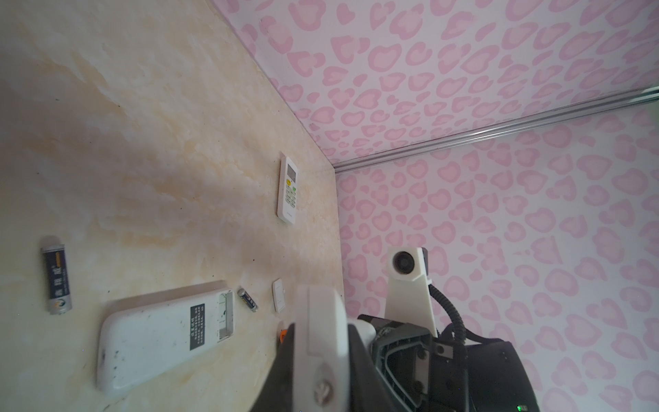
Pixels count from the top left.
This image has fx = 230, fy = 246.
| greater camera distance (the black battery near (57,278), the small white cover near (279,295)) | The small white cover. |
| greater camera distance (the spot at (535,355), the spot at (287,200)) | The spot at (535,355). |
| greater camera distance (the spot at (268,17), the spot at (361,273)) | The spot at (361,273). |
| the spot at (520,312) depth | 665 millimetres. |
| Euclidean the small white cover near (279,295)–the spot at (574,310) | 806 millimetres. |
